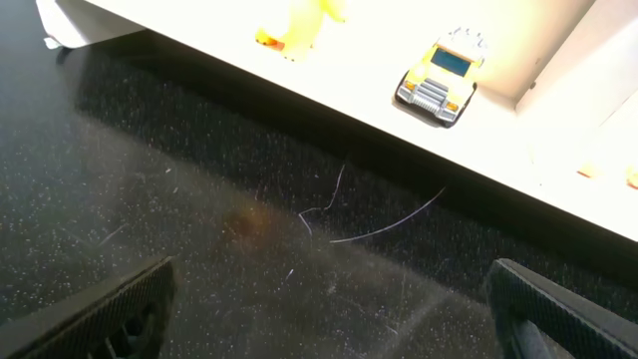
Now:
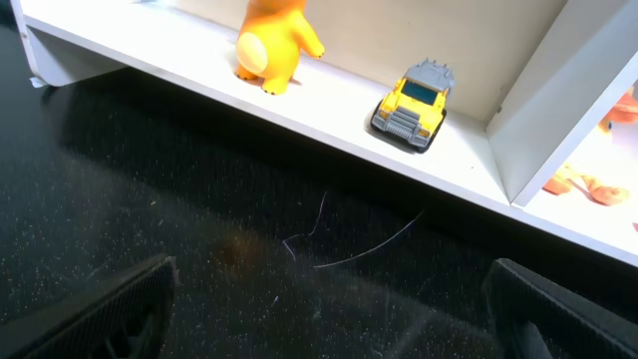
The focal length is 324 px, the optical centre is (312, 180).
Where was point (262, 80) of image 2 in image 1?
[282, 45]
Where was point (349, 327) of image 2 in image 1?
[364, 303]
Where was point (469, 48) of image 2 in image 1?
[505, 16]
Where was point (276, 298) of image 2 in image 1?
[291, 271]
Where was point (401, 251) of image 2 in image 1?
[419, 230]
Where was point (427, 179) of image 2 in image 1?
[452, 155]
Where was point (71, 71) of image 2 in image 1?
[86, 32]
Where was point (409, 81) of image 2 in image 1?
[440, 49]
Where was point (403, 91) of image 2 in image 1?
[433, 60]
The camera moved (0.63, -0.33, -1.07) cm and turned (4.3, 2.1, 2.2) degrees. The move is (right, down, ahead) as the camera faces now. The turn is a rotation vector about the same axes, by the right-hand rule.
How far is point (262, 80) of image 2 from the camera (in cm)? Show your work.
Match in image 1: (282, 45)
Lens distortion: small
With the camera's turn undone = (282, 45) rotated by (-4.3, -2.1, -2.2) degrees = (266, 74)
Disparity in y = 74 − 80 = -6 px, too small to triangulate
Depth ≈ 35.4 cm
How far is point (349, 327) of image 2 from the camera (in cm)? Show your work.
Match in image 1: (364, 303)
Lens distortion: small
With the camera's turn undone = (364, 303) rotated by (-4.3, -2.1, -2.2) degrees = (359, 329)
Disparity in x = 359 − 349 = 10 px
Pixels from centre = 359 − 312 = 47 px
Depth = (focal length × move right − pixels from centre × move ahead) / disparity = (324 × 0.63 − 47 × (-1.07)) / 10 = (204.12 − (-50.29)) / 10 = 254.41 / 10 = 25.4 cm
